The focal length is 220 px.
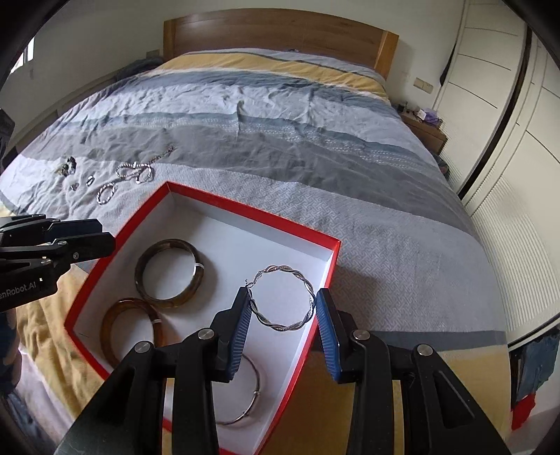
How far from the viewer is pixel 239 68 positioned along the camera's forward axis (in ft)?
2.962

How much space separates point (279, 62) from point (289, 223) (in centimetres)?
125.8

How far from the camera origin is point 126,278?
180 mm

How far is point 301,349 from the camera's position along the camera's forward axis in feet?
0.532

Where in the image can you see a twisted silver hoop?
(283,298)

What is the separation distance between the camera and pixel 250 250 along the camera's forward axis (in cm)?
22.0

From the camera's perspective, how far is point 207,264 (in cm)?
20.5

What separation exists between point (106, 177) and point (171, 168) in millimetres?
140

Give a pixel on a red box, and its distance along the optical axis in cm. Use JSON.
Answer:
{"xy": [244, 211], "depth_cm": 21.0}

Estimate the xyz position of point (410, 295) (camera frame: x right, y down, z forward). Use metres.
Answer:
(0.139, 0.062, 0.204)

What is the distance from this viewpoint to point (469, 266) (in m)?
0.243

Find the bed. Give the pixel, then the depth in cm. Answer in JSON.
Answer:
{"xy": [350, 195], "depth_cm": 29.0}

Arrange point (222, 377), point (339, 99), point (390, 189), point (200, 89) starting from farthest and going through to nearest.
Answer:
point (339, 99) > point (200, 89) > point (390, 189) > point (222, 377)

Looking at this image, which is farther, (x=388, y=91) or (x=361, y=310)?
(x=388, y=91)

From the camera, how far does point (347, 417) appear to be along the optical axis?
0.129m

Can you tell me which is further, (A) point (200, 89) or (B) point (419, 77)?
(B) point (419, 77)

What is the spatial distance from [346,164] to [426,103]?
5.612 ft

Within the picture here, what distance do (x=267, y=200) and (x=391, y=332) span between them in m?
0.205

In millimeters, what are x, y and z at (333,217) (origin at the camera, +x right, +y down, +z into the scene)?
(58, -25, 256)

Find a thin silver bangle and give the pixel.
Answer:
(253, 400)

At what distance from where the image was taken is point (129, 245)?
0.188 metres
